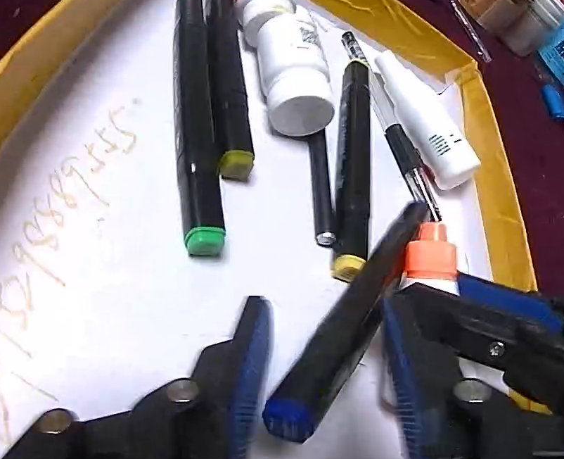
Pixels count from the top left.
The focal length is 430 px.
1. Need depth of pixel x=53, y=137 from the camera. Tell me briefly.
Looks like 140 millimetres.
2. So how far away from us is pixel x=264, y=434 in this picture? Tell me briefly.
I'd estimate 131 millimetres.
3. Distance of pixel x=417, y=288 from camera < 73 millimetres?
no
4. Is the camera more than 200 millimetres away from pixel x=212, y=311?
no
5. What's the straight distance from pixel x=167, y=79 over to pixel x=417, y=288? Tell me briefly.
Roughly 136 millimetres.
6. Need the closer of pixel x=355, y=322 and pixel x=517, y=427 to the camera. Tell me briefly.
Pixel x=517, y=427 is nearer the lens.
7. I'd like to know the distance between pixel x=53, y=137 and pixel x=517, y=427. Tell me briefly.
Around 162 millimetres.
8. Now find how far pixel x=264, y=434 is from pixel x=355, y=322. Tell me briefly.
51 millimetres
